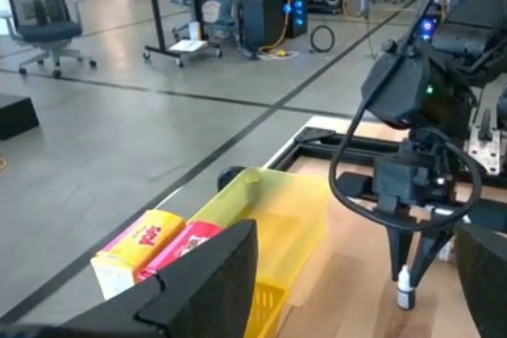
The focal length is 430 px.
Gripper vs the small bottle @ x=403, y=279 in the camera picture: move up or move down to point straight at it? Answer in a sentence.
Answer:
Go down.
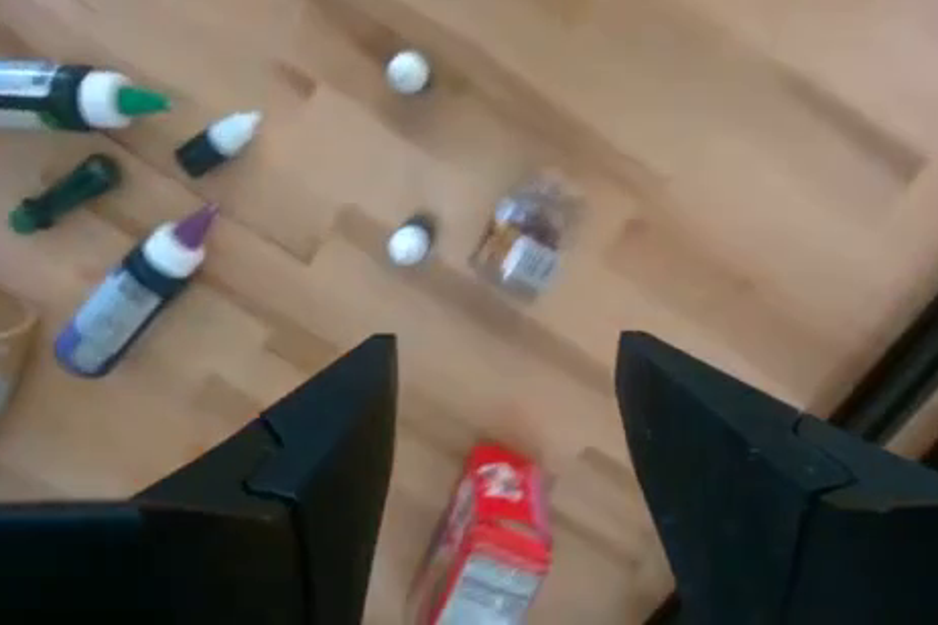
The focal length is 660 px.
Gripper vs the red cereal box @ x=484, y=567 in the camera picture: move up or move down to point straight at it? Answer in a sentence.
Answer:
Go down.
